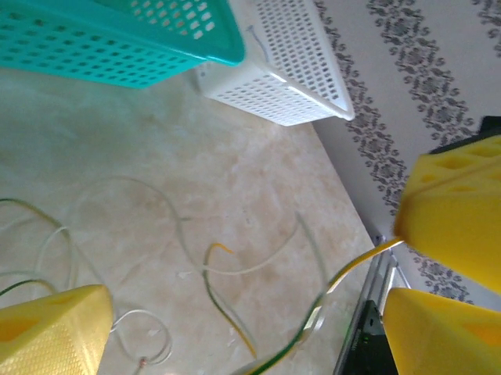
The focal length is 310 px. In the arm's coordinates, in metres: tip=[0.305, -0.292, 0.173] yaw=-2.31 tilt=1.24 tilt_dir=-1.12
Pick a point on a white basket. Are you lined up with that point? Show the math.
White basket: pixel (287, 82)
Where the gripper would land if it went straight down: (53, 348)
Gap right in the picture ≈ 0.102 m
Gap up in the picture ≈ 0.250 m
Picture right, in the arm's axes = (cos(yaw), sin(yaw)) = (cos(-2.31), sin(-2.31)) = (-0.674, -0.739)
Picture up, in the arm's axes = (-sin(yaw), cos(yaw)) = (0.739, -0.674)
Move = gap right × picture right + gap up × picture up = 0.102 × (-0.674, -0.739) + 0.250 × (0.739, -0.674) = (0.116, -0.244) m
Target = tip + move = (0.305, -0.292) + (0.116, -0.244) = (0.421, -0.536) m
Length of the move = √(0.116² + (-0.244)²) = 0.270 m
Lined up (within 0.02 m)? 0.270 ≥ 0.02, so no
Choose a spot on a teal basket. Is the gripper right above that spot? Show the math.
Teal basket: pixel (72, 26)
Where the gripper would land if it went straight down: (53, 348)
Gap right in the picture ≈ -0.074 m, ignoring height (the point only appears right of the landing spot because of the viewpoint)
Gap up in the picture ≈ 0.136 m
Picture right, in the arm's axes = (cos(yaw), sin(yaw)) = (cos(-2.31), sin(-2.31)) = (-0.674, -0.739)
Picture up, in the arm's axes = (-sin(yaw), cos(yaw)) = (0.739, -0.674)
Move = gap right × picture right + gap up × picture up = -0.074 × (-0.674, -0.739) + 0.136 × (0.739, -0.674) = (0.150, -0.037) m
Target = tip + move = (0.305, -0.292) + (0.150, -0.037) = (0.455, -0.329) m
Length of the move = √(0.150² + (-0.037)²) = 0.154 m
Lined up (within 0.02 m)? 0.154 ≥ 0.02, so no
